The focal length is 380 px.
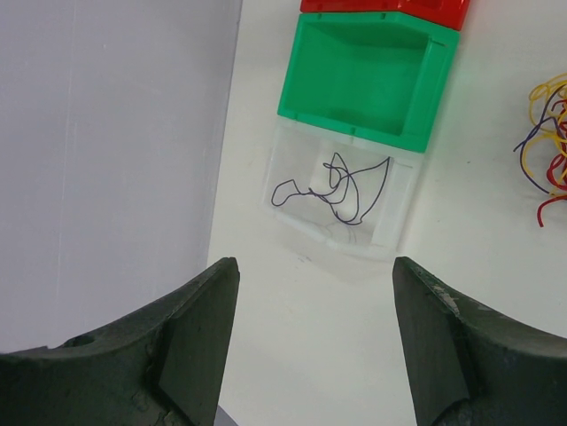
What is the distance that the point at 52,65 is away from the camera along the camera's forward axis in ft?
1.782

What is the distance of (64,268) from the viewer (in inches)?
23.98

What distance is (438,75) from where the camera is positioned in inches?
14.35

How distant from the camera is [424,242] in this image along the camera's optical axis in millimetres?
409

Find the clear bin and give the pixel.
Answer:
[385,232]

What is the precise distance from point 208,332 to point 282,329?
0.497 meters

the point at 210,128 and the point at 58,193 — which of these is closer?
the point at 58,193

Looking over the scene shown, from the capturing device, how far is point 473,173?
369 mm

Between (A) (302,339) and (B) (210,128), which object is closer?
(A) (302,339)

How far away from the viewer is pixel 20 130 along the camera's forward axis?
1.765ft

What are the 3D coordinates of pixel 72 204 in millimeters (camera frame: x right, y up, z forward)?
(-311, 12, 596)

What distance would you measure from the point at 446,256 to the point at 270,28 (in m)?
0.444

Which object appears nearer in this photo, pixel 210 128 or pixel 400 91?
pixel 400 91

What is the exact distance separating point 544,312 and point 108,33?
0.649m

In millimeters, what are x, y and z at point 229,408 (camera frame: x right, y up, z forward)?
(-93, -340, 673)

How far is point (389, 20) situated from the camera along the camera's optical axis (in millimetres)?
354

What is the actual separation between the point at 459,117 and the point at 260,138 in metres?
0.325

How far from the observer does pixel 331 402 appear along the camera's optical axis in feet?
1.672
